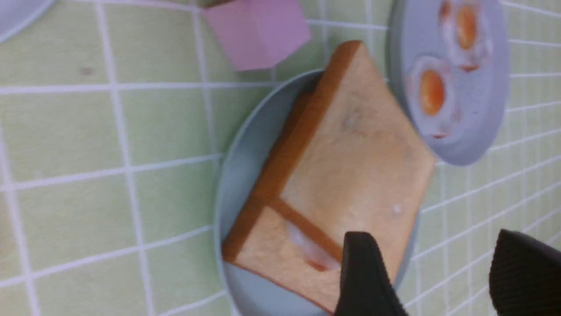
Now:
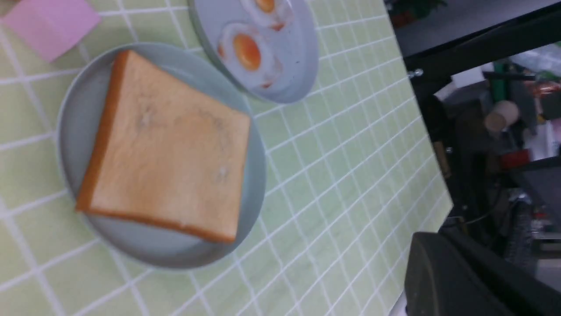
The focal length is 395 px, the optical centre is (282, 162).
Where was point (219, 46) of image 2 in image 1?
[407, 80]
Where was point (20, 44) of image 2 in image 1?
[212, 42]
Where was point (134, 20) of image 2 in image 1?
[332, 34]
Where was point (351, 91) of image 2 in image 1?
[516, 157]
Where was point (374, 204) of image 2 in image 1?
hidden
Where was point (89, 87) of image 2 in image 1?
[269, 111]
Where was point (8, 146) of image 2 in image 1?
[167, 165]
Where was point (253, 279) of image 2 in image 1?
out of view
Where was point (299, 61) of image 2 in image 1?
[478, 112]
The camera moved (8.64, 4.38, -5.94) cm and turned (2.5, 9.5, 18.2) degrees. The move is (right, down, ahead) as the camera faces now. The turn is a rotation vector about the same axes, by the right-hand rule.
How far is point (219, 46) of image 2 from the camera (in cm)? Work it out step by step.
Same point in image 1: (407, 80)
Lens distortion: small
With the camera's turn undone = (407, 80) rotated by (-2.5, -9.5, -18.2) degrees = (311, 77)
Shift in x = 311 - 219 = 92 px
Pixels from centre = 311 - 282 = 29 px
Depth = (focal length * move right - pixels from centre * move ahead) / shift = (395 * 8.64 - 29 * (-5.94)) / 92 = (3412.8 - (-172.26)) / 92 = 3585.06 / 92 = 39.0 cm
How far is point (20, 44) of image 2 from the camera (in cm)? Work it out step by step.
Same point in image 1: (212, 42)
Lens distortion: small
With the camera's turn undone = (212, 42) rotated by (-2.5, -9.5, -18.2) degrees = (111, 94)
Shift in x = 111 - 20 = 91 px
Pixels from centre = 111 - 282 = -171 px
Depth = (focal length * move right - pixels from centre * move ahead) / shift = (395 * 8.64 - (-171) * (-5.94)) / 91 = (3412.8 - 1015.74) / 91 = 2397.06 / 91 = 26.3 cm
